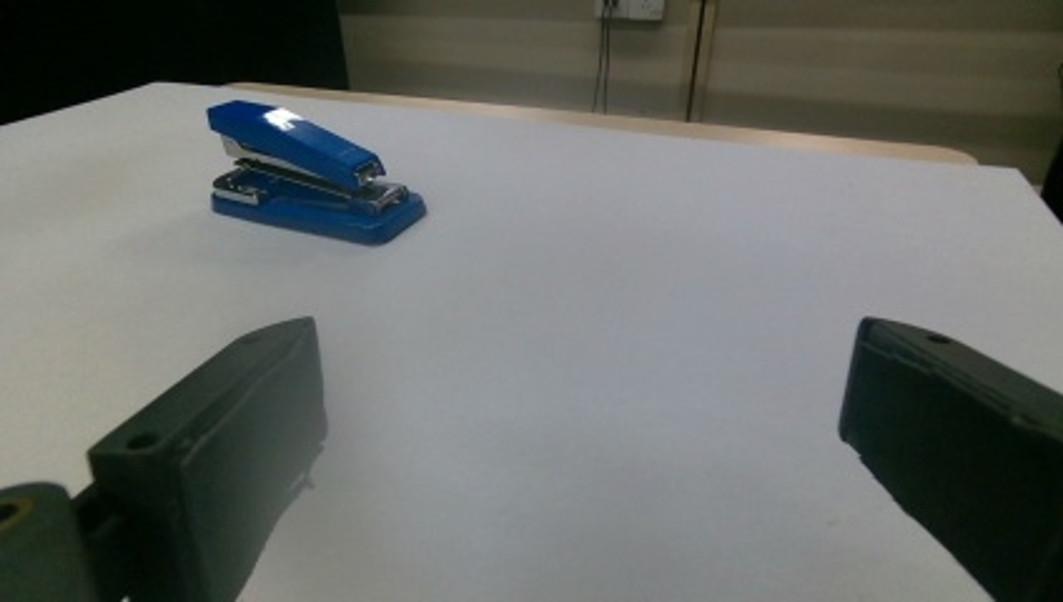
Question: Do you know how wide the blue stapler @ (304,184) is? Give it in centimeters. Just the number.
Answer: 5.8

